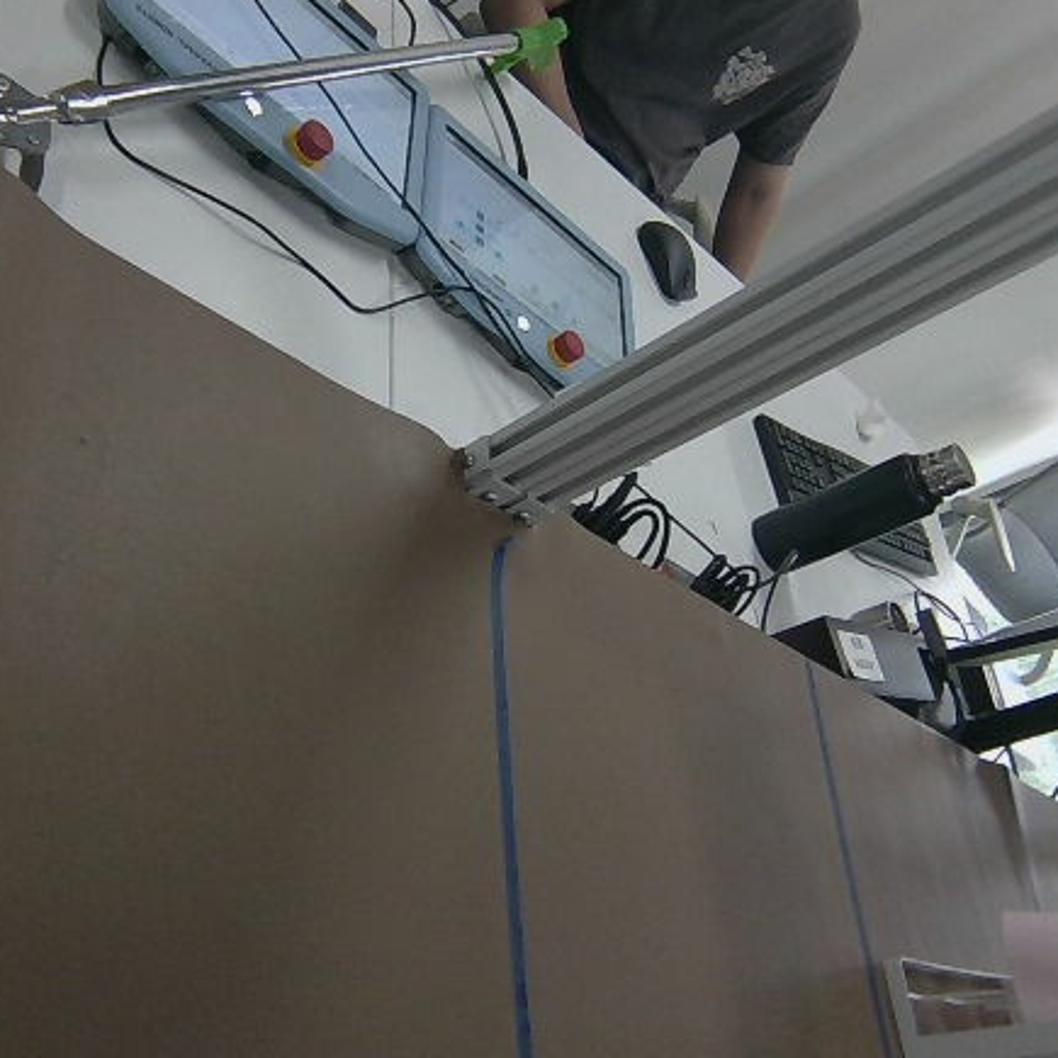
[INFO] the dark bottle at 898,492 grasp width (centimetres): 6.6
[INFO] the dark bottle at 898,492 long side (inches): 8.9
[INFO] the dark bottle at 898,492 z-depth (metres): 1.152
